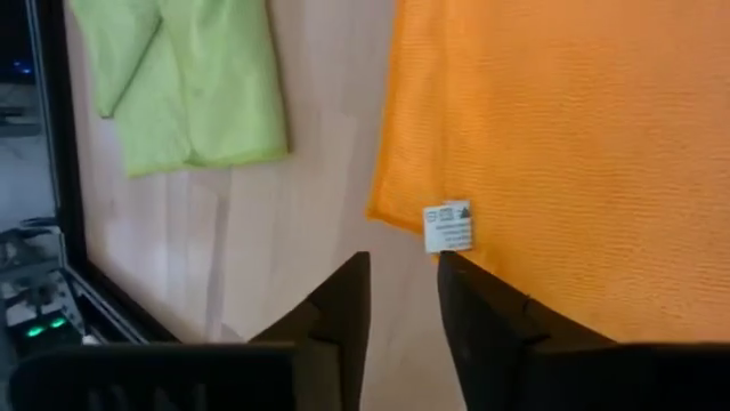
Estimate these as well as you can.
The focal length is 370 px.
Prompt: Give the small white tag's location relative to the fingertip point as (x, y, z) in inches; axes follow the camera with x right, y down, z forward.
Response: (1.0, -0.6, 2.3)

